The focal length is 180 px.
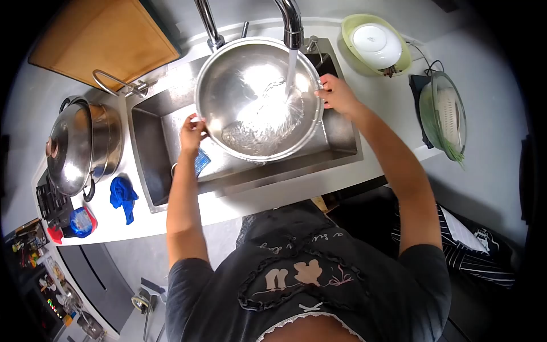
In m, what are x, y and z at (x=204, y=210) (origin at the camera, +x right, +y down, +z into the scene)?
(-0.200, 0.101, 0.537)

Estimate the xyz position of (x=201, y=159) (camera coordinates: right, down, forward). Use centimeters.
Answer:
(-25.8, -7.7, 65.6)

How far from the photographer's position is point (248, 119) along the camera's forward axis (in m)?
0.492

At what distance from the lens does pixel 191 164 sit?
387mm

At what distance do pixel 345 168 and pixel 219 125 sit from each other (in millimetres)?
407

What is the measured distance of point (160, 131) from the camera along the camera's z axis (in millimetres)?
622

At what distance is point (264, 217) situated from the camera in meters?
0.480

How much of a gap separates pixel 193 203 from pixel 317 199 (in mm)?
920

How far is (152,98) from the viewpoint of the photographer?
53.9 cm

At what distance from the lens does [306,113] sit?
435mm

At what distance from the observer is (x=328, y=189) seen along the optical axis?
0.523 metres

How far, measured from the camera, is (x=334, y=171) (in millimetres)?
522

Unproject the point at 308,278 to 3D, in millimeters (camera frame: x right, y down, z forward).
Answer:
(64, 151, 229)

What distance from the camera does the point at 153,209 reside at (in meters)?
0.490

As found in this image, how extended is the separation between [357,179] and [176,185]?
1.716 feet

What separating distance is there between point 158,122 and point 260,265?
0.693m
